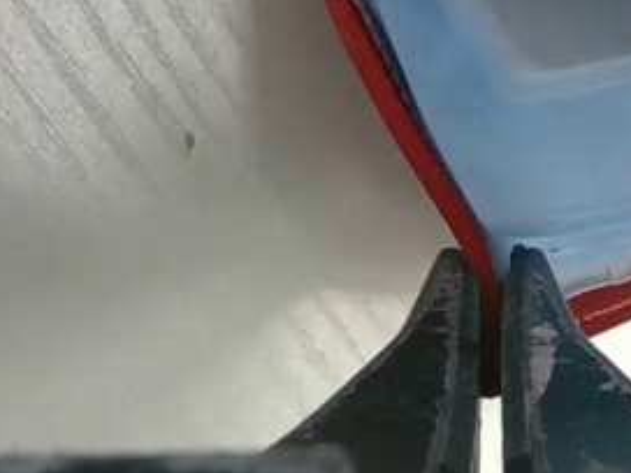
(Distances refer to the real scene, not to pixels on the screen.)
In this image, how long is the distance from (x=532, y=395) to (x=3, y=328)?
79 mm

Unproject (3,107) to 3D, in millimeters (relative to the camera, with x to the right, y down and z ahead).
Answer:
(-39, -17, 136)

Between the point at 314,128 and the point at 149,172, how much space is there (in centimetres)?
2.6

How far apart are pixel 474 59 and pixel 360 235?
0.045m

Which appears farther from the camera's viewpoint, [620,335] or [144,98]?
[620,335]

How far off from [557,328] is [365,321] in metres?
0.063

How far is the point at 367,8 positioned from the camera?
146 mm

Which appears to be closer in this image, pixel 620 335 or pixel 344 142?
pixel 344 142

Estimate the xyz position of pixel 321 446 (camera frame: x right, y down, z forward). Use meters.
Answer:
(0.001, 0.016, 0.081)

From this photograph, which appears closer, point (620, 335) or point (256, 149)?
point (256, 149)

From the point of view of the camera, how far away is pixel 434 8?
131 mm

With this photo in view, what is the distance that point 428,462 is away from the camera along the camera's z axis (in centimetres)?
7.6

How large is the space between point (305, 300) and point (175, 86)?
0.039m

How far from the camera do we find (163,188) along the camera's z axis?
14.8 centimetres

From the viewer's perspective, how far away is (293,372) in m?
0.163

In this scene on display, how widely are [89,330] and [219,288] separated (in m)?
0.019

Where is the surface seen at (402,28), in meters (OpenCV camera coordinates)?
(0.012, -0.028, 0.136)

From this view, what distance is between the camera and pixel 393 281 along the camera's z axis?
0.550ft

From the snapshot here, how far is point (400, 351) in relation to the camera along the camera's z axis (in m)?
0.104

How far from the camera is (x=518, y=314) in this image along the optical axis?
11.2cm

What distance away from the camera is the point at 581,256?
14.4 cm
